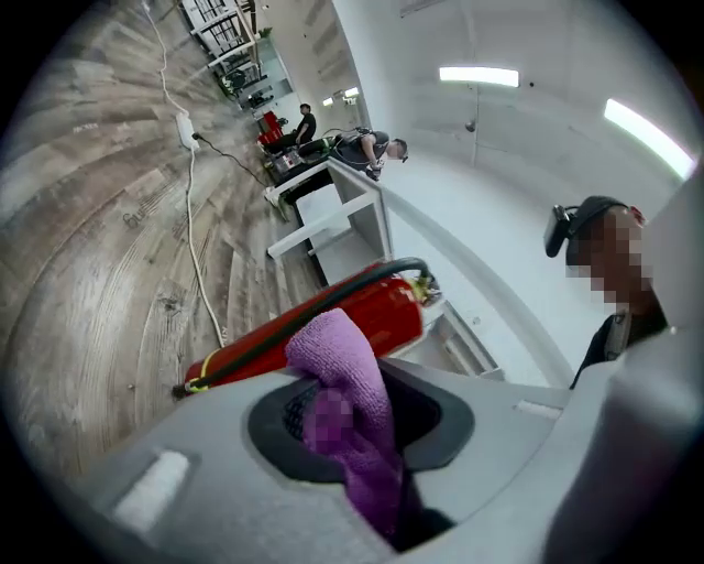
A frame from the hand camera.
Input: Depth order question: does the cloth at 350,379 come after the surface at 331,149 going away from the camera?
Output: No.
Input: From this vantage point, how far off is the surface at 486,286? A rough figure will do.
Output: The surface at 486,286 has a depth from the camera of 1.2 metres.
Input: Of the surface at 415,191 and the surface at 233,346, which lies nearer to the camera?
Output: Of the surface at 415,191 and the surface at 233,346, the one in front from the camera's view is the surface at 233,346.
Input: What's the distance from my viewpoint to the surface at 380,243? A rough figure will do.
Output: The camera sees the surface at 380,243 at a depth of 1.2 metres.
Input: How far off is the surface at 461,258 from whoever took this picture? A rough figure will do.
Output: The camera's distance to the surface at 461,258 comes out to 1.4 metres.
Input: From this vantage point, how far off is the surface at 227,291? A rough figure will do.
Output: From the viewpoint of this photo, the surface at 227,291 is 0.4 metres away.
